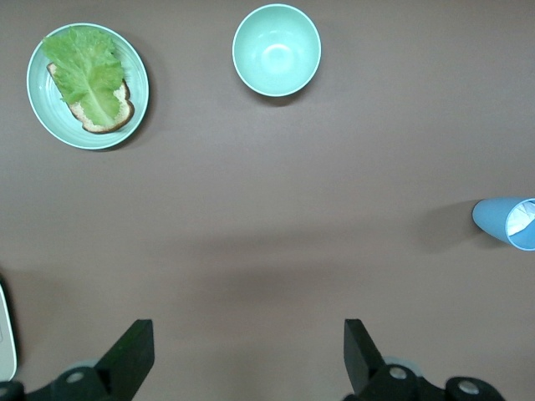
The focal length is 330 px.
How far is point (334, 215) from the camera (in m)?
0.582
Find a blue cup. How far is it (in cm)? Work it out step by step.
Position in the image: (504, 217)
Edge pixels: (503, 197), (503, 241)
Size in the image = 241 - 197 = 44 px
Physical size ≈ 7.2 cm
Depth = focal length * physical size / size in the image = 330 * 7.2 / 44 = 54.0 cm
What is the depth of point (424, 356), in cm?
61.7
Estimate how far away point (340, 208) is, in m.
0.581
